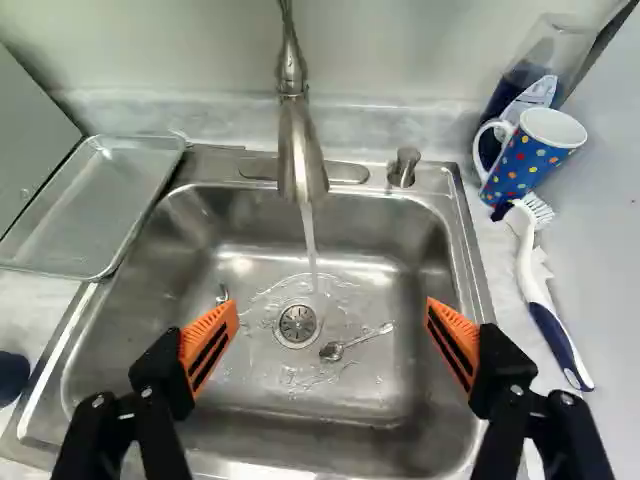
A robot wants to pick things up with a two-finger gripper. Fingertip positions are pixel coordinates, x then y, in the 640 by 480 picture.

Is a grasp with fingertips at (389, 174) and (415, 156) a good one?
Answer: Yes

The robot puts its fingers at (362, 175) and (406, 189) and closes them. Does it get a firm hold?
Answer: No

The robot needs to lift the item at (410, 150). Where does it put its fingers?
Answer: [[388, 161], [420, 171]]

